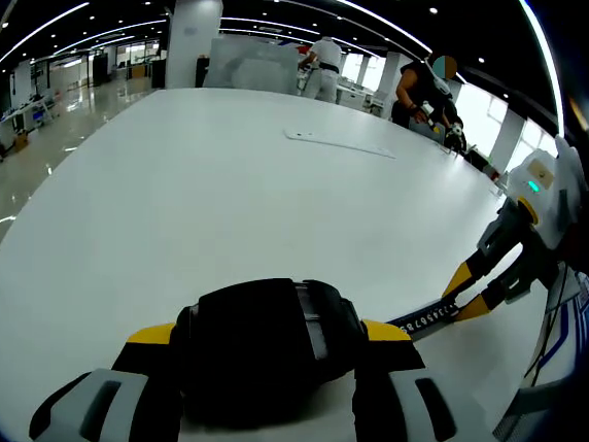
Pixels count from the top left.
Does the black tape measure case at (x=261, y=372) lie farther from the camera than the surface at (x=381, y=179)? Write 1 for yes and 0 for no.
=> 0
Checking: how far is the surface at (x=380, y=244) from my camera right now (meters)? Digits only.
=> 0.246
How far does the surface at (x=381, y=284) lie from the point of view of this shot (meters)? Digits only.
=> 0.201
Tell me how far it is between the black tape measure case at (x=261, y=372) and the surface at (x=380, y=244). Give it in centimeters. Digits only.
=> 22.1
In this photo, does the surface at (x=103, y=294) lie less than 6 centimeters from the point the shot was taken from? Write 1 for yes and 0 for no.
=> 0
